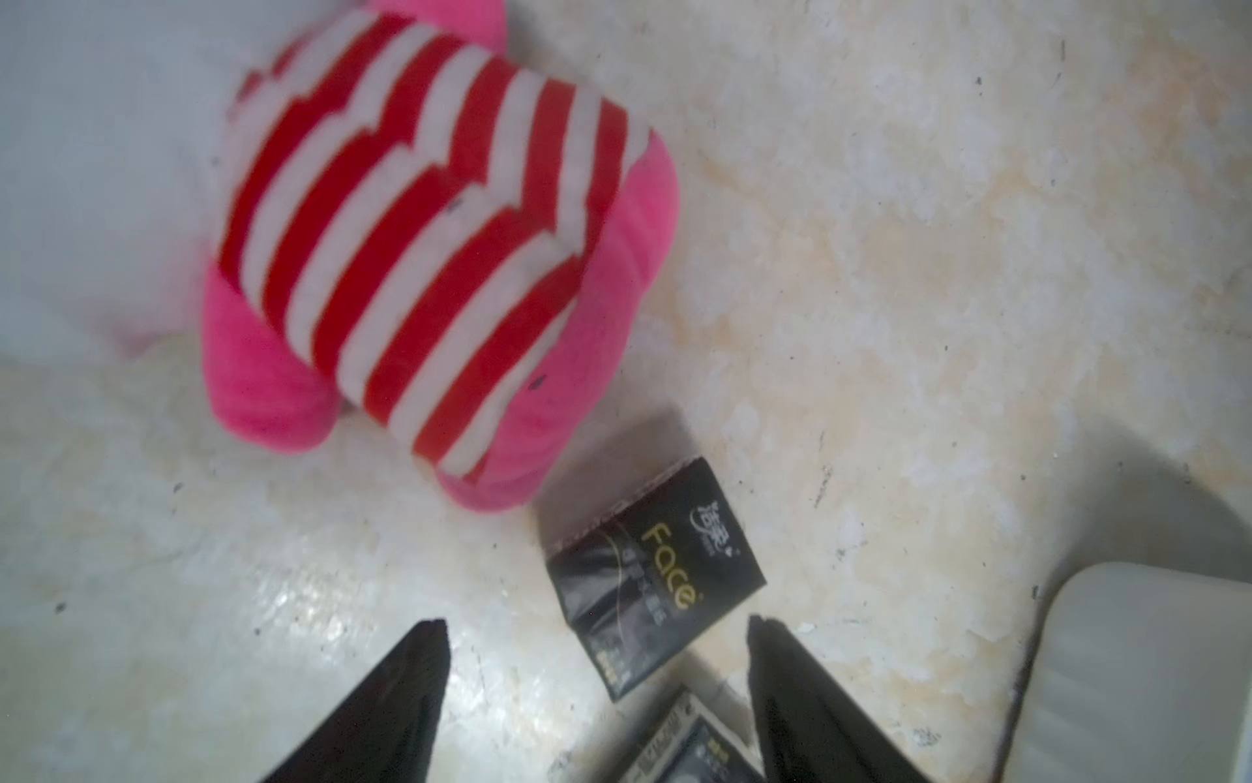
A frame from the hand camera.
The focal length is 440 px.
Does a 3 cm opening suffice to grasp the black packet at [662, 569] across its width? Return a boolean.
False
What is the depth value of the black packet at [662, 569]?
13.7 cm.
